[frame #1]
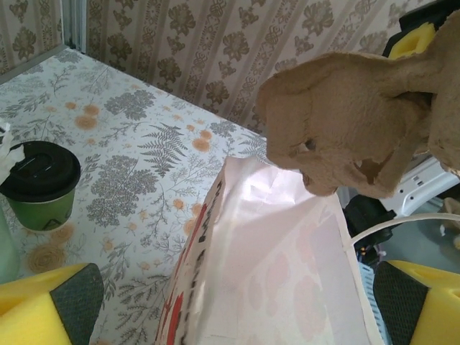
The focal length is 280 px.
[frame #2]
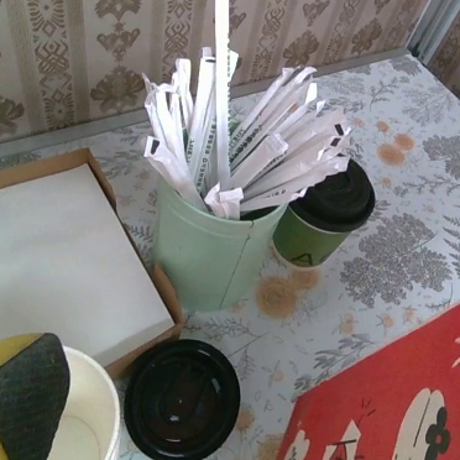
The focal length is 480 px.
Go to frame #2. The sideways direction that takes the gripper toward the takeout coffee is right.
